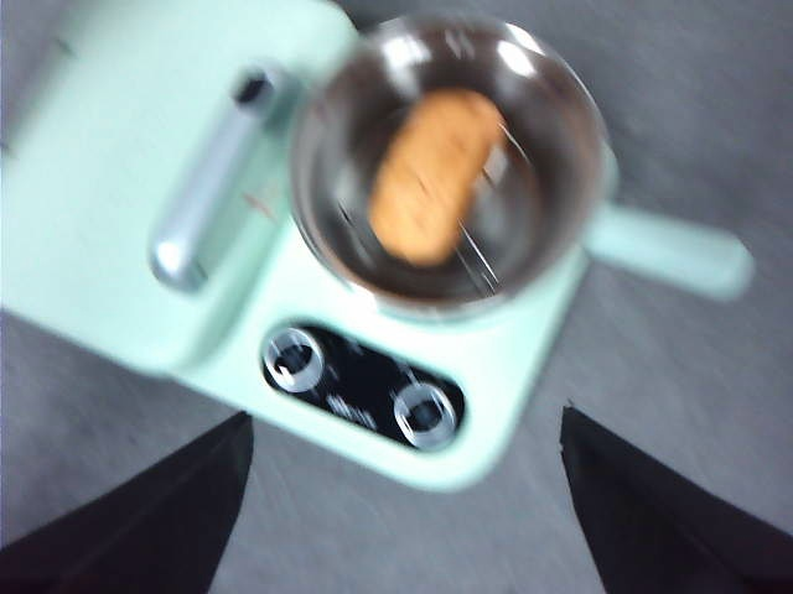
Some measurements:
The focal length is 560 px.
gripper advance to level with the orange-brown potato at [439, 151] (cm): 17.4
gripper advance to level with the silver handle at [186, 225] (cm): 17.8
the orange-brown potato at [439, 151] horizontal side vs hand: right
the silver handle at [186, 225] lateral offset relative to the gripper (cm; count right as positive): -11.4
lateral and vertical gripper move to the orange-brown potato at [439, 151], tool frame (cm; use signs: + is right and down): (1.5, -3.9)
